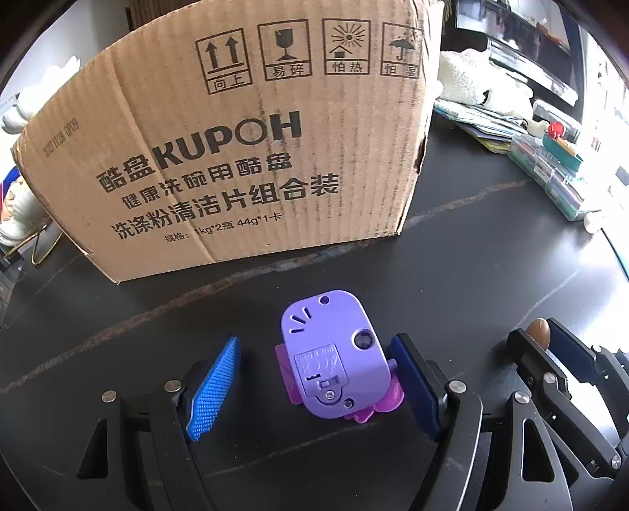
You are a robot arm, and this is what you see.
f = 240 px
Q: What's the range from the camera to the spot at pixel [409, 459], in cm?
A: 8.8 centimetres
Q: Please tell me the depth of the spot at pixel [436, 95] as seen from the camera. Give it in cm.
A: 26.3 centimetres
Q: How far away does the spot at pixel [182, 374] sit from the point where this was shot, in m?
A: 0.120 metres
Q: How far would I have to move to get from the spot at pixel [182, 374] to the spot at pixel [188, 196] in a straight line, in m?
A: 0.101 metres
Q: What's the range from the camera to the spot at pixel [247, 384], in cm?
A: 11.7 centimetres
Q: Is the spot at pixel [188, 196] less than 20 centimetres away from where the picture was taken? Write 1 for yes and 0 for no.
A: 1
